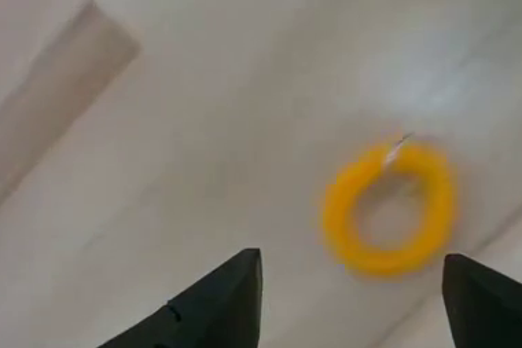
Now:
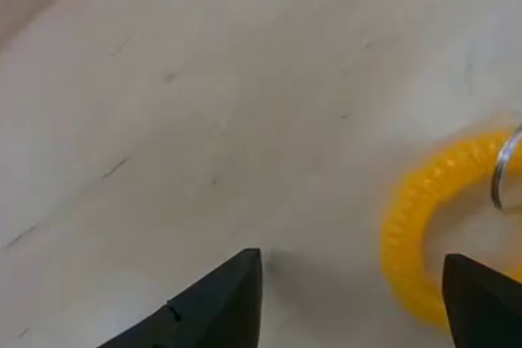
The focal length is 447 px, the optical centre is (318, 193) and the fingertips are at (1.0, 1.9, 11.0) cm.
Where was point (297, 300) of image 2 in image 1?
[273, 265]
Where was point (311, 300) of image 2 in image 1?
[282, 266]
